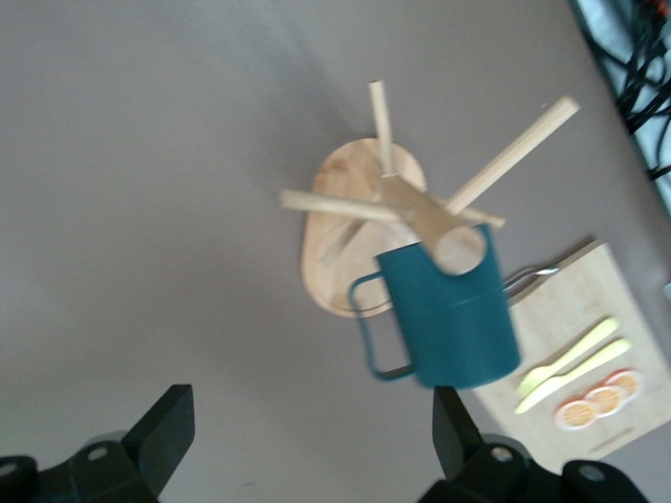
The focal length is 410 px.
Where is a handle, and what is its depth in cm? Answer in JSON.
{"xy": [609, 325], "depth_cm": 53.3}
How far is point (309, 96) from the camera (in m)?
0.44
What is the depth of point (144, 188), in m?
0.46
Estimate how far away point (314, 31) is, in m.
0.42
